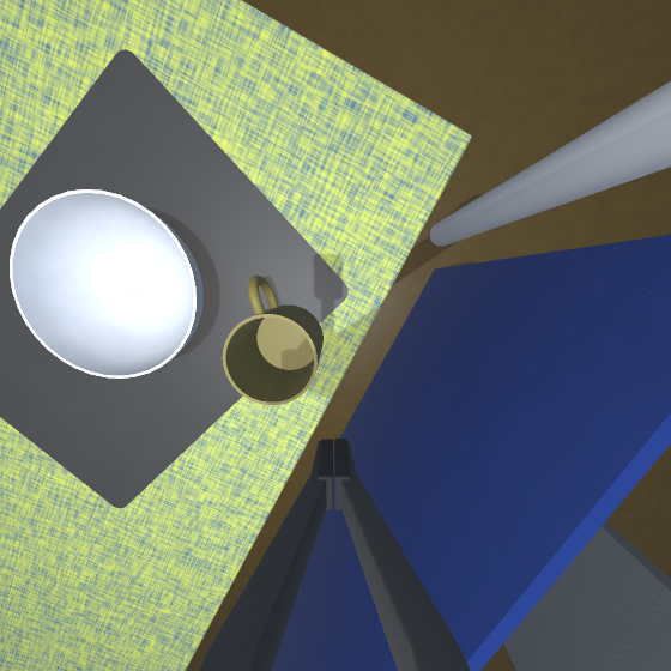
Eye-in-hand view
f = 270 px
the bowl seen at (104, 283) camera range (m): 0.32
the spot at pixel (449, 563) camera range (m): 0.37
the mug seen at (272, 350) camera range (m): 0.33
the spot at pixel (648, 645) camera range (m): 0.92
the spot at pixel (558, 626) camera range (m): 1.16
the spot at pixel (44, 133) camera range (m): 0.29
